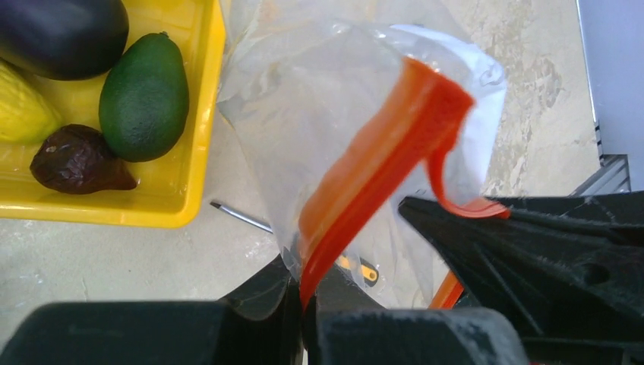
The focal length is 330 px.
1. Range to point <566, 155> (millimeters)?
Roughly 544 mm.
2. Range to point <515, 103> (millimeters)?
Roughly 475 mm.
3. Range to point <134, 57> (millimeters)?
Roughly 227 mm.
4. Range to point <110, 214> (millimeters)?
Roughly 218 mm.
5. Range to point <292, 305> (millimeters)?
Roughly 77 mm.
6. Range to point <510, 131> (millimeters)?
Roughly 477 mm.
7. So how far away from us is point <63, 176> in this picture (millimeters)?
Roughly 215 mm.
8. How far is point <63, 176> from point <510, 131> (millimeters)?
Roughly 522 mm.
